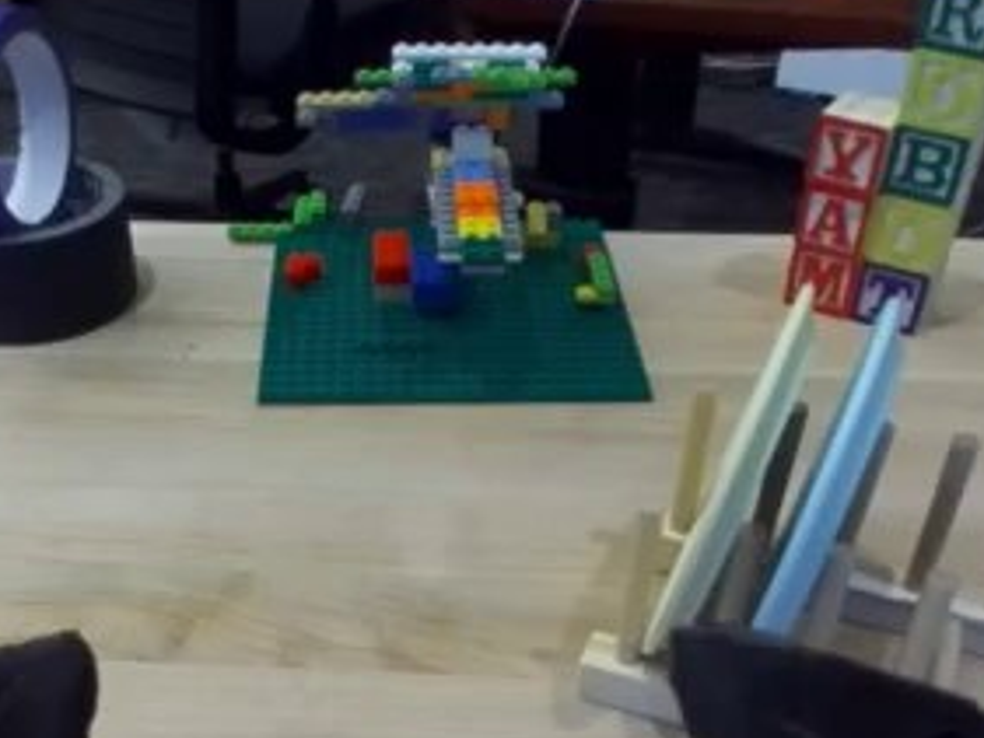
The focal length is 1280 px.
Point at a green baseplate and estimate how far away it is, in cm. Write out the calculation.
Location: (520, 348)
Endpoints: (267, 313), (620, 310)
Size in pixels = √((620 − 267)² + (313 − 310)²) = 353 px
Actual size ≈ 15.8 cm
Distance from the camera = focal length × actual size / size in pixels = 1280 × 15.8 / 353 = 57.3 cm
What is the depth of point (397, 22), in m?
2.030
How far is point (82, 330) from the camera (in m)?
0.563
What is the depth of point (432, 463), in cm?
48.8
